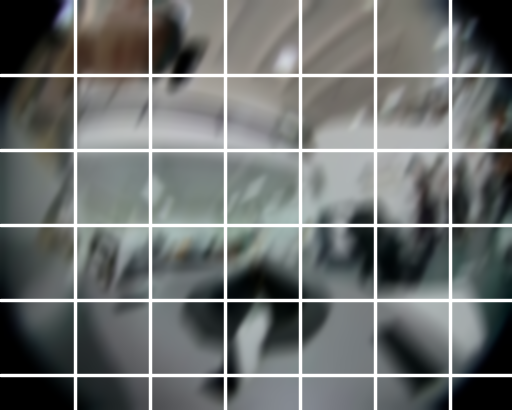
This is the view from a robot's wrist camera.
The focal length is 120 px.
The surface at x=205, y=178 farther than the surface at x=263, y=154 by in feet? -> The depth of the surface at x=205, y=178 minus the depth of the surface at x=263, y=154 comes out to 2.6 ft.
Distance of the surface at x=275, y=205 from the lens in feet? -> The depth at the surface at x=275, y=205 is 22.9 ft.
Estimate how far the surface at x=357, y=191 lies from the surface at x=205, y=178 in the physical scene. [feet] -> The 3D distance between the surface at x=205, y=178 and the surface at x=357, y=191 comes to 13.1 ft.
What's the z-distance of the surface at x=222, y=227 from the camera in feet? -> The depth of the surface at x=222, y=227 is 21.2 ft.
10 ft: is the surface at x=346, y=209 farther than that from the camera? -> No
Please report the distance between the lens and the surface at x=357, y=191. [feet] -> The depth at the surface at x=357, y=191 is 8.2 ft.
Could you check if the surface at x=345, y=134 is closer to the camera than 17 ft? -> Yes
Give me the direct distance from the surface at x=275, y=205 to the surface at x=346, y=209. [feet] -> The surface at x=275, y=205 and the surface at x=346, y=209 sit about 16.1 ft from each other.
